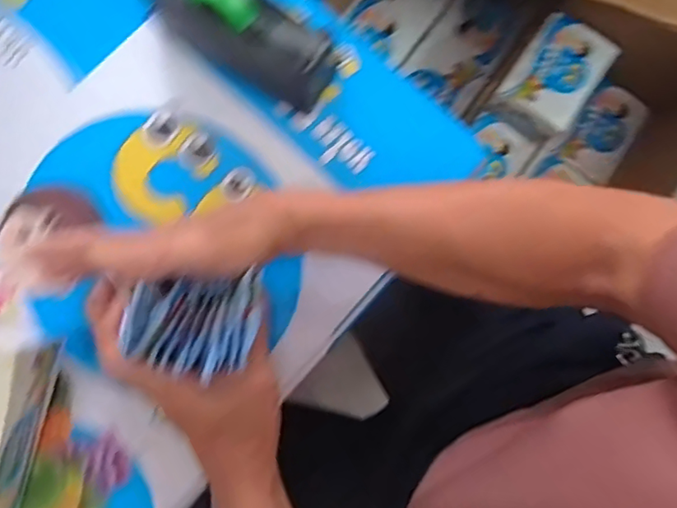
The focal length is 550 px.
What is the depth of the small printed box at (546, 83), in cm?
75.0
